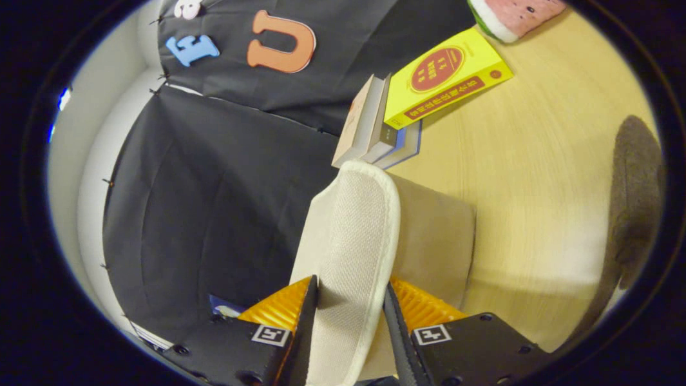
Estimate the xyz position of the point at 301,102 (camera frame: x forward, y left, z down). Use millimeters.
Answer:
(915, 210, -506)

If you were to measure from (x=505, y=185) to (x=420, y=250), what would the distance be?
15.5 centimetres

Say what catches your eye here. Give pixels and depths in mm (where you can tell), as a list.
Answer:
- yellow book (449,78): 262 mm
- watermelon-slice toy (510,3)
- wooden table (538,174)
- beige panel (435,238)

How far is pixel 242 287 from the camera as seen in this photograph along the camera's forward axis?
863 mm

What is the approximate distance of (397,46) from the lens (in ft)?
1.615

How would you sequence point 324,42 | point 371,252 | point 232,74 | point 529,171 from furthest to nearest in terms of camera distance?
point 232,74 > point 324,42 > point 529,171 > point 371,252

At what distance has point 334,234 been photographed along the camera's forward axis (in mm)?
133

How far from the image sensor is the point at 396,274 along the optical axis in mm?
135

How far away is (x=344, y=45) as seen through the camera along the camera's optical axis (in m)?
0.546

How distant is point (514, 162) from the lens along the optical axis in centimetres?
18.8

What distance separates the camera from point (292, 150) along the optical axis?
1050 millimetres

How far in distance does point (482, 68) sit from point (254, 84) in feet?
3.331

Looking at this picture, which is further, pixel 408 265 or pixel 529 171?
pixel 529 171

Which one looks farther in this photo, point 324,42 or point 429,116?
point 324,42

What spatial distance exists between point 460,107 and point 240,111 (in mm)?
1136

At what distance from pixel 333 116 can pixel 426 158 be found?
716 millimetres

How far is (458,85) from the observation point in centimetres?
25.1

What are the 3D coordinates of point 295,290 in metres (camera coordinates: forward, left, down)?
(0.112, 0.030, 0.069)
